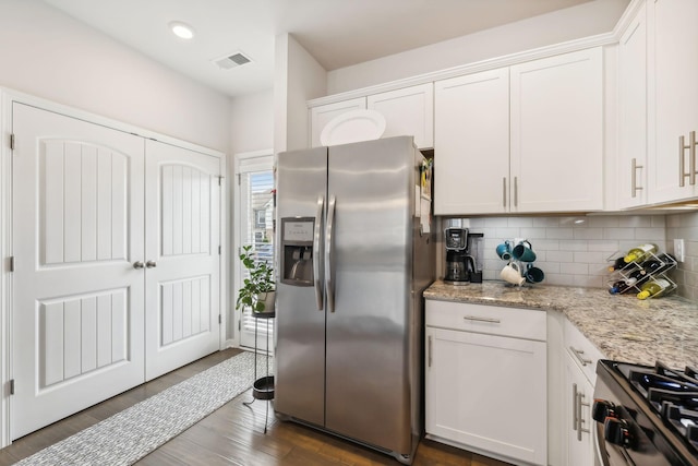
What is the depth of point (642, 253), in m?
1.777
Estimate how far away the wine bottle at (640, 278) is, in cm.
176.4
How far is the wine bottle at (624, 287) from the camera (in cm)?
180.2
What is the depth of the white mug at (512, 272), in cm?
196.7
